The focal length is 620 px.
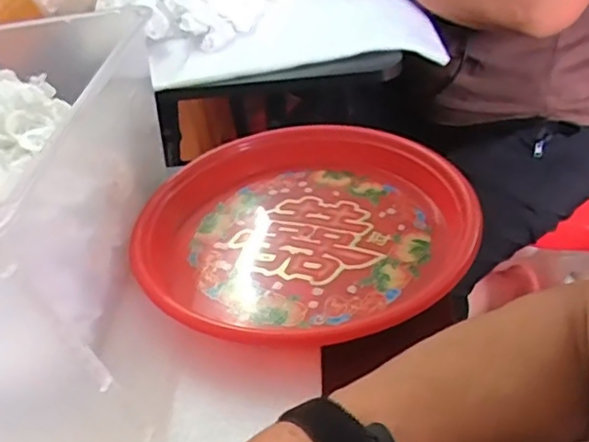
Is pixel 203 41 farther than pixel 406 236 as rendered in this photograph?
Yes

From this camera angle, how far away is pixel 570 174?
798 mm

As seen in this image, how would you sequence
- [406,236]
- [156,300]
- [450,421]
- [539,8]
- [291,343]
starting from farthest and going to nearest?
[539,8], [406,236], [156,300], [291,343], [450,421]

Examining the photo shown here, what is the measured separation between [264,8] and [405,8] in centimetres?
18.5

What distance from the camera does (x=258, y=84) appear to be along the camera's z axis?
72.6 centimetres

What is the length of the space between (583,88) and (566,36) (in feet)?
0.230

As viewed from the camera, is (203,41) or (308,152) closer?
(308,152)

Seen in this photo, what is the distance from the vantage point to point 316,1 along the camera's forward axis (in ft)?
2.658

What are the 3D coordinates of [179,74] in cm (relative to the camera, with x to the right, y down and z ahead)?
(-13.9, -17.7, 74.3)

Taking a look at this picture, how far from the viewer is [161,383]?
1.203 ft

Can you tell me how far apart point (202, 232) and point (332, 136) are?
0.143 metres

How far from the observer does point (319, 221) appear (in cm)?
46.9

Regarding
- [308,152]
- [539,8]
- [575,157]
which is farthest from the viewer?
[575,157]

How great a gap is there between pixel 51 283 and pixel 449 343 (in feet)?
0.749

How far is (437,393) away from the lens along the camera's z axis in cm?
27.0

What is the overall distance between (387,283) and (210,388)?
0.134m

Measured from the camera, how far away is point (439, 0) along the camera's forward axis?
2.391ft

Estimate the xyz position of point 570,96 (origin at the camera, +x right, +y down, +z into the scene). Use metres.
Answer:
(0.338, -0.153, 0.756)

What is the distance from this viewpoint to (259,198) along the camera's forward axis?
0.503 meters

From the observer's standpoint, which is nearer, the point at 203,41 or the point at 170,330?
the point at 170,330

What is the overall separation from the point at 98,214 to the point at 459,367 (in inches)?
9.87

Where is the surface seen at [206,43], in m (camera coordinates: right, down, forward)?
(-0.105, -0.212, 0.735)

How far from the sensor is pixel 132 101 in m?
0.444
